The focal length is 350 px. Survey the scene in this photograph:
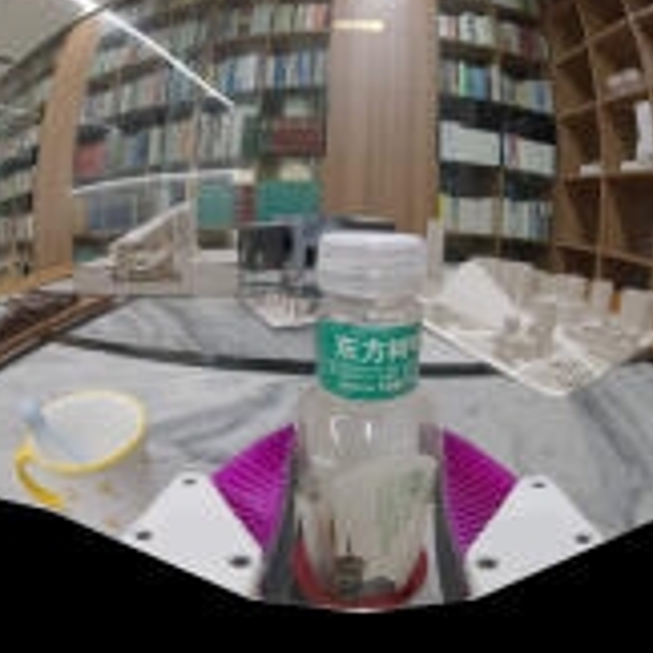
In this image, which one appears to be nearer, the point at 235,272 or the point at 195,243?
the point at 235,272

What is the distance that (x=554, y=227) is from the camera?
2152 mm

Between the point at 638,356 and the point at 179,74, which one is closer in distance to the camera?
the point at 638,356

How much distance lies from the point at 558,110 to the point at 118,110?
3.464m

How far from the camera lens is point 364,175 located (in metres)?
2.115

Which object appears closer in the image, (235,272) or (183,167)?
(235,272)

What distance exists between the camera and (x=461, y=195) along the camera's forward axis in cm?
229.7

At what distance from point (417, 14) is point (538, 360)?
2582 mm

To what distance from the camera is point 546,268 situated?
7.667ft

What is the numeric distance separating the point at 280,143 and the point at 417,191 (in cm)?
97.7

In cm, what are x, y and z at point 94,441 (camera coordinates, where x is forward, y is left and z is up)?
(21.3, 17.9, -9.2)

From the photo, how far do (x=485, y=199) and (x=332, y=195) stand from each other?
1048 mm

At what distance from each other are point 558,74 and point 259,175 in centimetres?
242.7

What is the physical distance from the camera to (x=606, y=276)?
5.431 ft

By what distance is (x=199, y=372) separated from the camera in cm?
48.3

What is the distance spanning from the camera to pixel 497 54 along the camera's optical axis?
174.1 cm

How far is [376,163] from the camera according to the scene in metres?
2.083

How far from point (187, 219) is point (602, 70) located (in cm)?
249.4

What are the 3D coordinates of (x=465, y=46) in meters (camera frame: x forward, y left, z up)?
(1.784, -0.957, 2.010)

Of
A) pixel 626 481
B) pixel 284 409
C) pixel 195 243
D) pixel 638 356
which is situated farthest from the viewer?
pixel 195 243

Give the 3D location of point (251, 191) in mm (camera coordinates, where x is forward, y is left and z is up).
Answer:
(2242, 524, 903)

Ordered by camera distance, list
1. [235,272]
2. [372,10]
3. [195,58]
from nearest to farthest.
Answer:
[235,272], [372,10], [195,58]

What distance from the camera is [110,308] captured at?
2.538 ft
